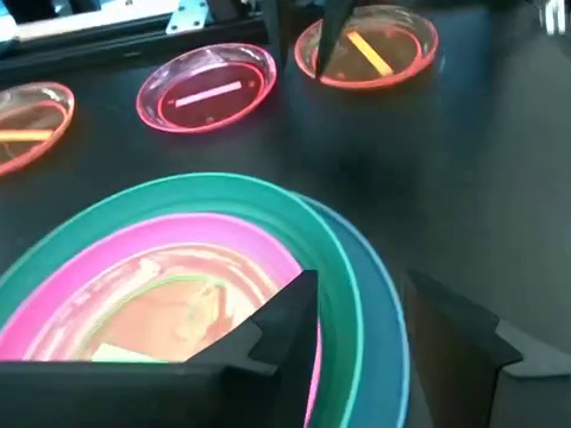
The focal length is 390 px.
> Do you know how far the fingertips are from the small pale plate at pixel <159, 315>?
[A] 11.4in
[B] 7.1in
[B]
